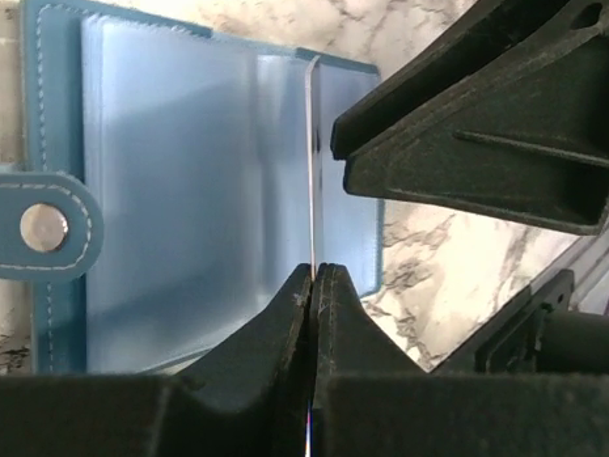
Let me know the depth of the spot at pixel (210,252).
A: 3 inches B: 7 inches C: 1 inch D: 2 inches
B
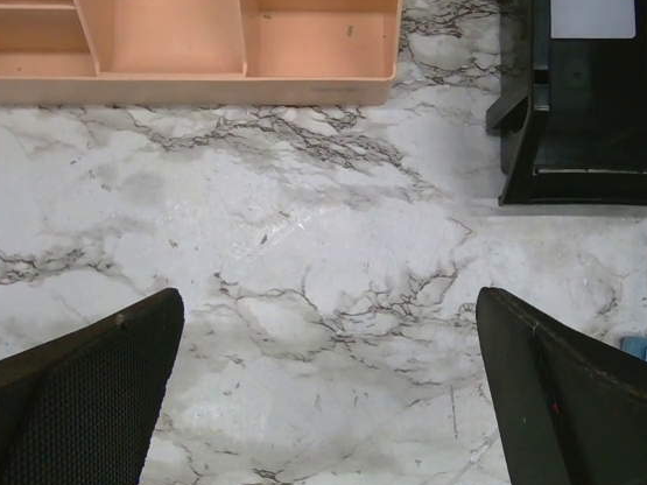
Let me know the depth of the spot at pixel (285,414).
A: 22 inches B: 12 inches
B
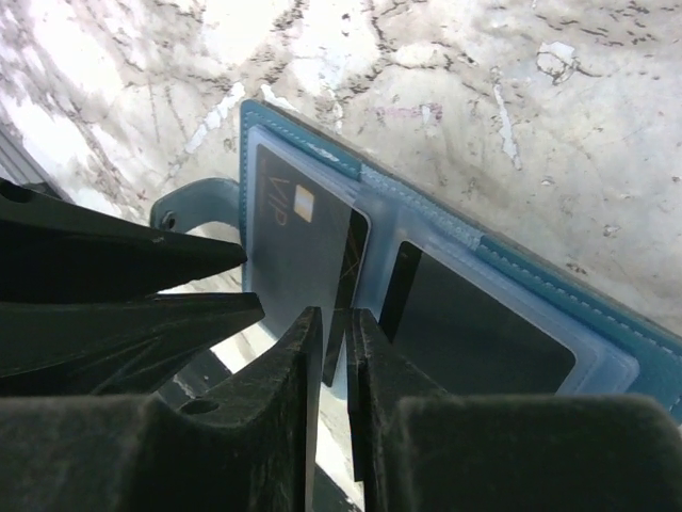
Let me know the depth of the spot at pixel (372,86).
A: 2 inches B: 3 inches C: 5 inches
C
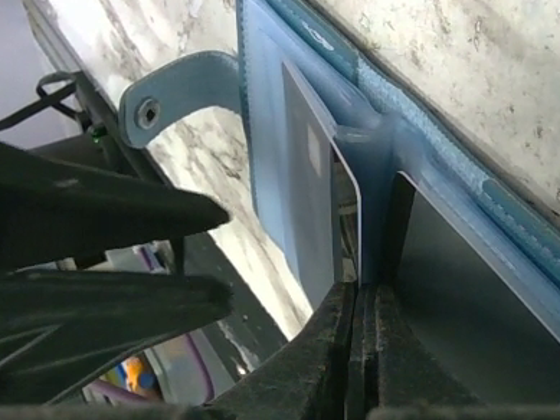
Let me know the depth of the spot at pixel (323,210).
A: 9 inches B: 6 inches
B
